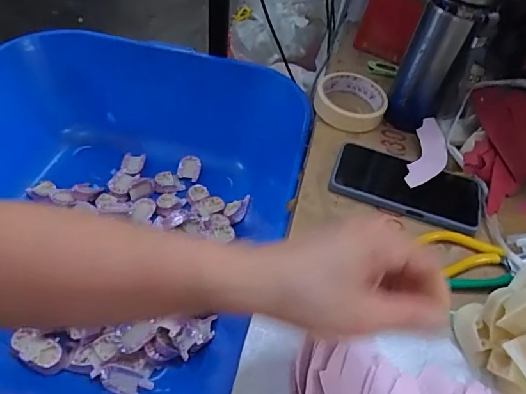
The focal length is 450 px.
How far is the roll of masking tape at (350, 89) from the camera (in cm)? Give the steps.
Edge pixels: (313, 102), (388, 102)
True size ~ 9.9 cm
Apparent size = 388 - 313 = 75 px
Depth = focal length * true size / apparent size = 450 * 9.9 / 75 = 59.4 cm
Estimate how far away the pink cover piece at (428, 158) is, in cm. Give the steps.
Edge pixels: (432, 117), (412, 188)
True size ~ 8.7 cm
Apparent size = sqrt((432 - 412)**2 + (188 - 117)**2) = 74 px
Depth = focal length * true size / apparent size = 450 * 8.7 / 74 = 52.9 cm
